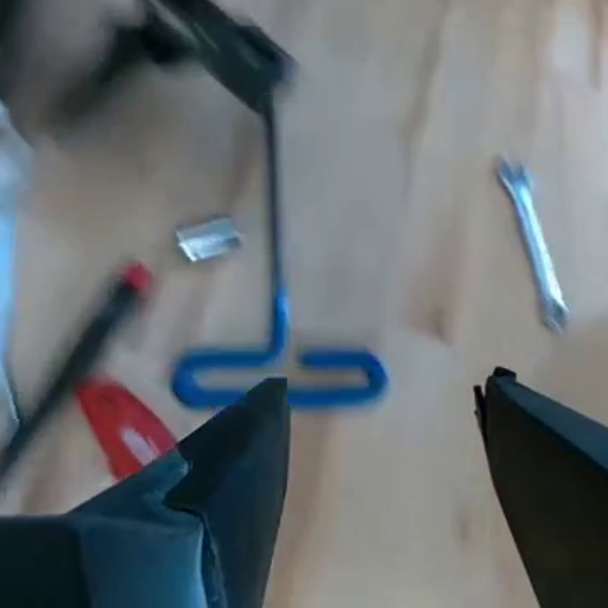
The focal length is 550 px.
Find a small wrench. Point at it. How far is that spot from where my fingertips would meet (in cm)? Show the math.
Where the fingertips would meet: pixel (390, 398), depth: about 10.9 cm
Small wrench: pixel (514, 174), depth: about 34.7 cm
Forward = object depth - fingertip depth = 34.7 - 10.9 = 23.8 cm
Right of the fingertips: about 10.2 cm
Down from the fingertips: about -10.1 cm
Straight-line distance = sqrt(forward^2 + right^2 + down^2) = sqrt(23.8^2 + 10.2^2 + (-10.1)^2) = 27.8 cm
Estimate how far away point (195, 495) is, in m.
0.061
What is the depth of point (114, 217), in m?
0.254
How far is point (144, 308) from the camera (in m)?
0.249
